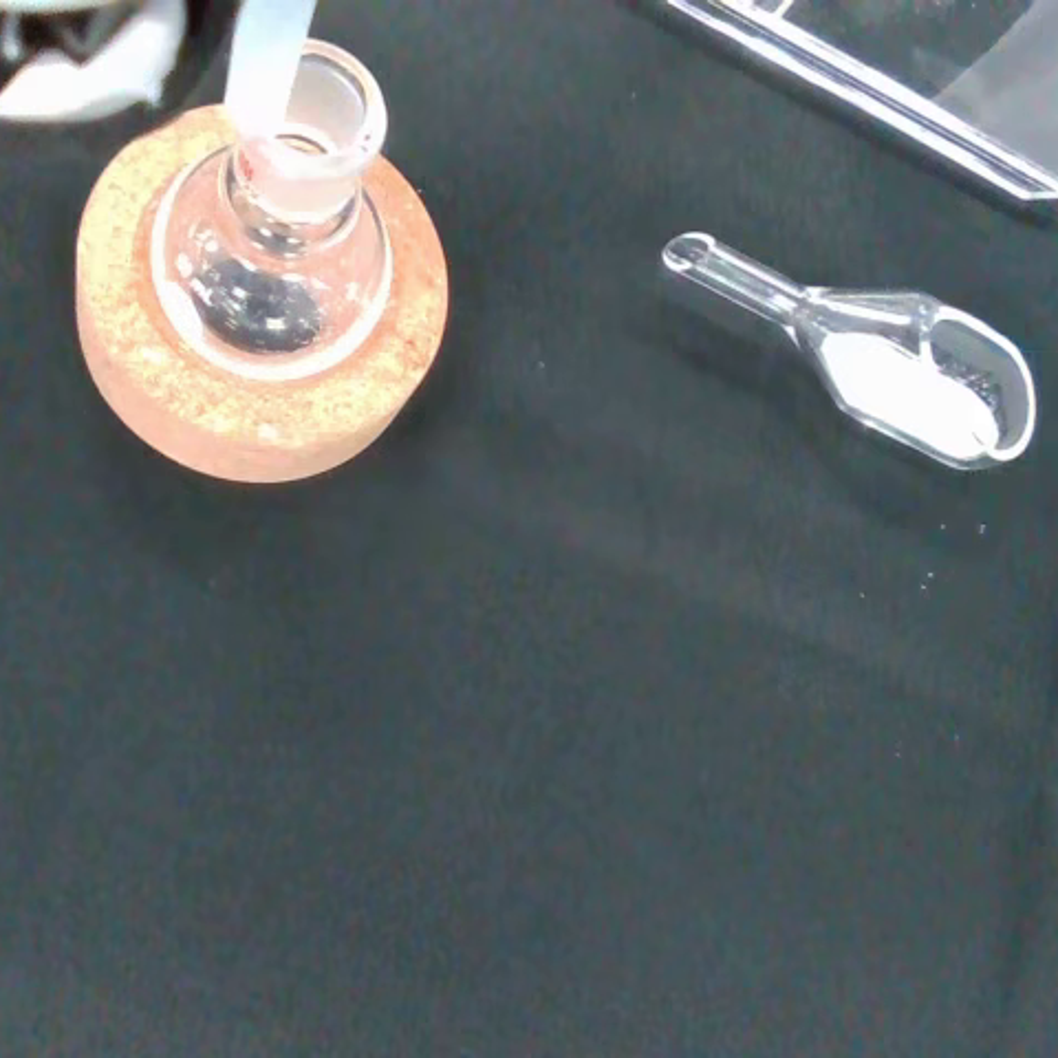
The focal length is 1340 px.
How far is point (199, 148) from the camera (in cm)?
28.6
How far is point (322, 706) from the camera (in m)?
0.298
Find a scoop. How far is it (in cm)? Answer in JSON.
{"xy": [898, 358], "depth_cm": 34.9}
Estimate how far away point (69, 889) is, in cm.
27.4
